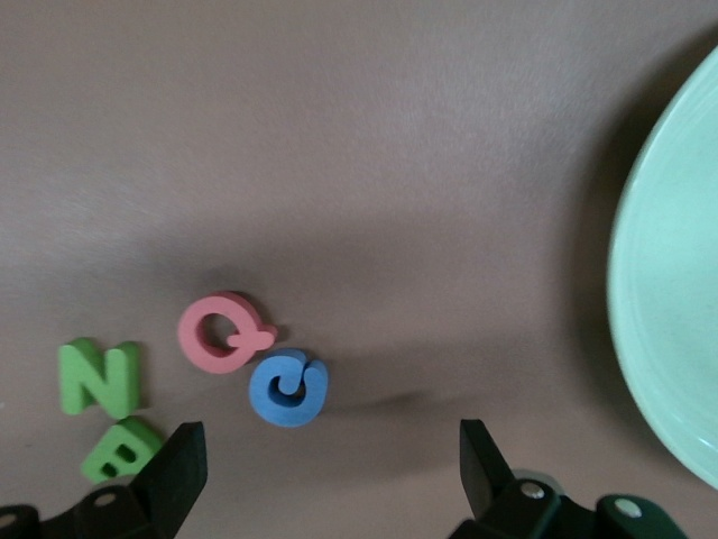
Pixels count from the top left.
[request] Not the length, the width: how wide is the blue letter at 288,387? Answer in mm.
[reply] ~32 millimetres
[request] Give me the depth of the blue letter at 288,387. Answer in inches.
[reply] ~7 inches
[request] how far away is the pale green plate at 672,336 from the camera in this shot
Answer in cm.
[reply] ~17 centimetres
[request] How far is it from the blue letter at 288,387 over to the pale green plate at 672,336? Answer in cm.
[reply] ~15 centimetres
